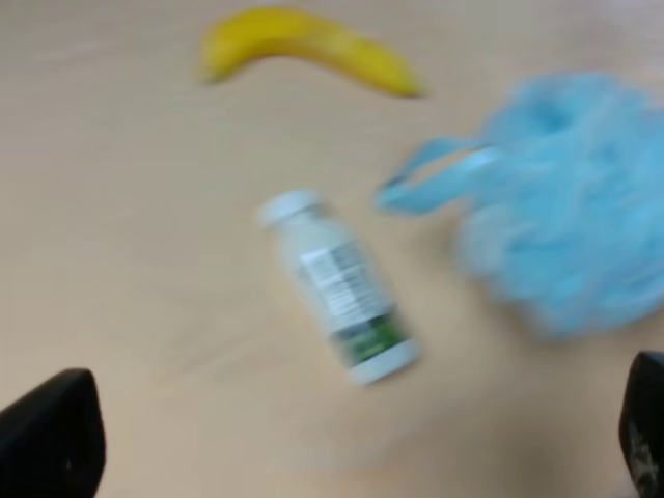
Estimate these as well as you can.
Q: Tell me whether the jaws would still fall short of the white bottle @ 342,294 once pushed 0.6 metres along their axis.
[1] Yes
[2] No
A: 2
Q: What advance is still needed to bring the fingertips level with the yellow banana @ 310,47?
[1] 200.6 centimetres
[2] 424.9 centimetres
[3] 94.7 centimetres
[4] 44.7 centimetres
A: 4
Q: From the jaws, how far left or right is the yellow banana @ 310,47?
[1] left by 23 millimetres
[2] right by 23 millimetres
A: 1
